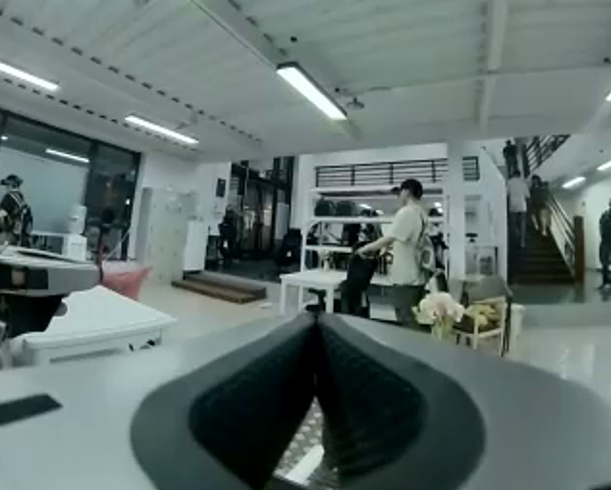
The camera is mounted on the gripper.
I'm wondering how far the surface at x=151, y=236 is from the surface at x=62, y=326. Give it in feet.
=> 15 feet.
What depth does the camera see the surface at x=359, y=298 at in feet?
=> 9 feet.
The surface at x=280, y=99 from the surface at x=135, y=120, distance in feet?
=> 7 feet.
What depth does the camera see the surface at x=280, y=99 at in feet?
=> 11 feet.
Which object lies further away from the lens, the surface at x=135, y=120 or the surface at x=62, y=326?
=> The surface at x=135, y=120.
